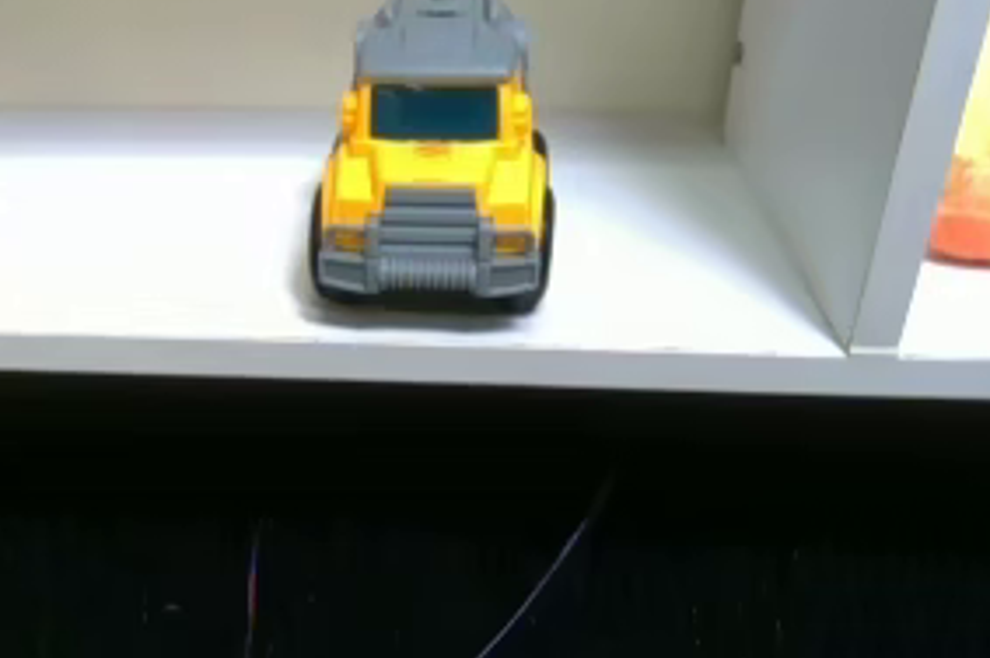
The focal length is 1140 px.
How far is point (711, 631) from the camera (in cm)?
33.9
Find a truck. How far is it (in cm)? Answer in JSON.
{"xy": [432, 159], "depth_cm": 28.2}
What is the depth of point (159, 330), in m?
0.307
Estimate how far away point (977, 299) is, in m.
0.315
